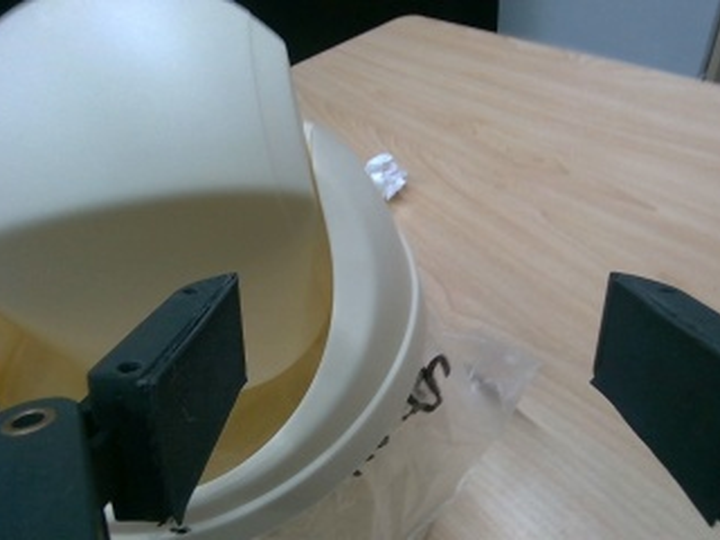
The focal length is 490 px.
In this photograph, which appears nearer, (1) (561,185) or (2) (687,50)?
(1) (561,185)

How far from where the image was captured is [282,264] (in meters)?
0.12

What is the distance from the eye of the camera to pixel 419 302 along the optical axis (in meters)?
0.14

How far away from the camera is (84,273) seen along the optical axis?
122mm

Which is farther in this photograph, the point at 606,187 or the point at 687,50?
the point at 687,50

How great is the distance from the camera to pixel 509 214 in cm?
35.8

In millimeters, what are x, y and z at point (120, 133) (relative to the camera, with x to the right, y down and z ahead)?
(-53, -30, 110)

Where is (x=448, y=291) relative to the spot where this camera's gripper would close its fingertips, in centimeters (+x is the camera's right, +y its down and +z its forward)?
(4.5, 0.5, 20.6)

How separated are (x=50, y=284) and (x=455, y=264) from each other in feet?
0.84

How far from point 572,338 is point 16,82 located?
268mm

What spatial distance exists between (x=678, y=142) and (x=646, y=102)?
7.1cm

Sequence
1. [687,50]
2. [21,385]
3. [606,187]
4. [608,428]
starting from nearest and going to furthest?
[21,385], [608,428], [606,187], [687,50]

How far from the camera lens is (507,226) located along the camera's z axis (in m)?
0.35

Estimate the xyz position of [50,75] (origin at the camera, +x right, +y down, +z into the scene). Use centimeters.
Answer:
(-7.1, -4.5, 11.4)

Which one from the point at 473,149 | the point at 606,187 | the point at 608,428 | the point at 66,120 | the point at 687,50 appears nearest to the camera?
the point at 66,120

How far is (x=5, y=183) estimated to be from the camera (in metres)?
0.11

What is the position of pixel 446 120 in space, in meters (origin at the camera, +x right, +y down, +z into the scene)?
(0.085, -0.146, 0.473)

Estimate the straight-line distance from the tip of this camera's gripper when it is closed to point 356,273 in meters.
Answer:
0.02

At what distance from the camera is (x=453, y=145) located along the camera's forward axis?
440 millimetres

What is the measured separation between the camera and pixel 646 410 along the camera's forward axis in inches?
3.24

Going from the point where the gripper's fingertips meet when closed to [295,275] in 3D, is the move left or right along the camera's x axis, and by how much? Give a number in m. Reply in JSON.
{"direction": "left", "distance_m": 0.030}

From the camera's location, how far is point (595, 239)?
0.32 metres

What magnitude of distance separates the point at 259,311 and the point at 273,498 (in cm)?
4.7

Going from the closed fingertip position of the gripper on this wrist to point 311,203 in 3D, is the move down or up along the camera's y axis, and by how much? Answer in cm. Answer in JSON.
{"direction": "up", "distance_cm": 2.4}

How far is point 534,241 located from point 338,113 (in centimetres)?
28.3

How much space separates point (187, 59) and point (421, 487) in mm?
141
